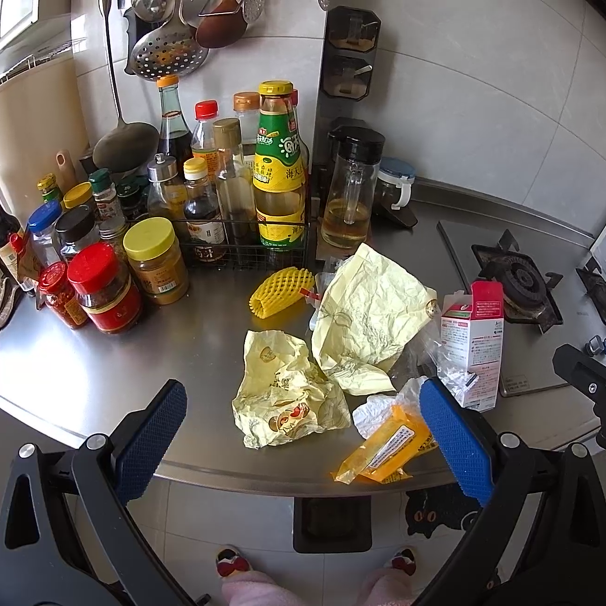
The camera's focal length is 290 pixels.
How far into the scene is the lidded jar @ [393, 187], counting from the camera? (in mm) 498 millimetres
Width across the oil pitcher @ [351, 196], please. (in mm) 64 millimetres
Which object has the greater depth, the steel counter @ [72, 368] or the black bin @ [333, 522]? the black bin
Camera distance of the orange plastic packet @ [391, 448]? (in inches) 9.1 inches
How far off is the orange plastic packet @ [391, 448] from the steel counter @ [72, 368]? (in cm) 41.9 centimetres
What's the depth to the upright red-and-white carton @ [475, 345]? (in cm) 26.1 centimetres
